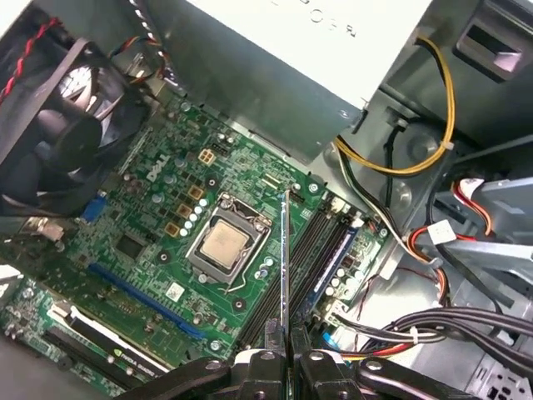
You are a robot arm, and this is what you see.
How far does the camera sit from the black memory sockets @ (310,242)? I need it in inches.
11.0 in from the camera.

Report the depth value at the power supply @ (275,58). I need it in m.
I'd say 0.151 m.

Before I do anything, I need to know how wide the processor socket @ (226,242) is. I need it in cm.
Close to 5.0 cm.

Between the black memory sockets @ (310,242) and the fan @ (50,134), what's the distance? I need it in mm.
approx 198 mm

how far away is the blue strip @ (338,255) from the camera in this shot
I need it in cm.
It's roughly 26.1 cm from the lens.

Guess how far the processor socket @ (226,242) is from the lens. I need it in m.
Estimated at 0.277 m.

